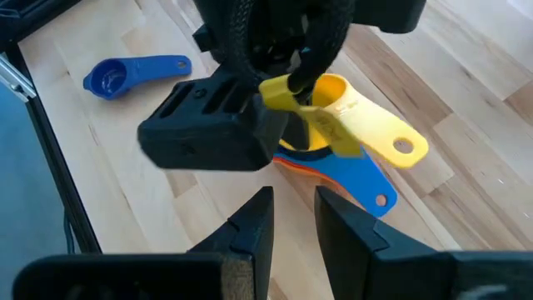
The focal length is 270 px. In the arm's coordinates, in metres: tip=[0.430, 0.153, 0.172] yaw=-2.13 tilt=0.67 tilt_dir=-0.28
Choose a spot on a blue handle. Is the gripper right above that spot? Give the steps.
Blue handle: at (117, 74)
Spot straight below the gripper: (317, 216)
Error right in the image: about -0.248 m
Error up in the image: about 0.179 m
Image right, in the arm's axes = (cos(yaw), sin(yaw)) = (cos(-2.13), sin(-2.13)) = (-0.531, -0.848)
Image up, in the arm's axes = (-sin(yaw), cos(yaw)) = (0.848, -0.531)
Move = error right * image right + error up * image up = -0.248 * (-0.531, -0.848) + 0.179 * (0.848, -0.531) = (0.283, 0.115) m
New position = tip + move = (0.430, 0.153) + (0.283, 0.115) = (0.713, 0.268) m
Distance to move = sqrt(0.283^2 + 0.115^2) = 0.305 m
Lined up (within 0.02 m)? 0.305 >= 0.02, so no
